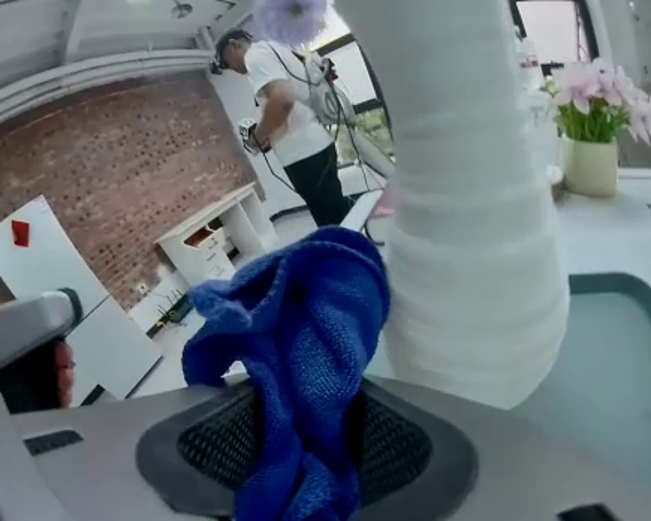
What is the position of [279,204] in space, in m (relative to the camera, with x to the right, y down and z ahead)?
(-0.695, -0.853, 3.323)

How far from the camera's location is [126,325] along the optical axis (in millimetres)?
1299

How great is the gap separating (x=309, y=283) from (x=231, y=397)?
5.1cm

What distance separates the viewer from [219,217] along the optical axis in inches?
96.09

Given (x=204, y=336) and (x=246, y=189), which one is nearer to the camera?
(x=204, y=336)

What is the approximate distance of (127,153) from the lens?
5.724 ft

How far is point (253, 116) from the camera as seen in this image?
262.3 cm

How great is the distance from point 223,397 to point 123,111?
3091 millimetres

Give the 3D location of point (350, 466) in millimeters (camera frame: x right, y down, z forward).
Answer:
(13, 90, 78)

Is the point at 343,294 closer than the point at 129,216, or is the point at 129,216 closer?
the point at 343,294

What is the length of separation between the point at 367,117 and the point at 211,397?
3.099m

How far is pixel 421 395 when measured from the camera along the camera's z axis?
0.230 feet

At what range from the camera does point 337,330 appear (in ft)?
0.261

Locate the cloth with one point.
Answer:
(292,372)

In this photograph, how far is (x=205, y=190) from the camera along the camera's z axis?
98.80 inches

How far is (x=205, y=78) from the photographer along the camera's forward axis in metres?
2.393

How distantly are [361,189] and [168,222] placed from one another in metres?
2.323

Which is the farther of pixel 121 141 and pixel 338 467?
pixel 121 141
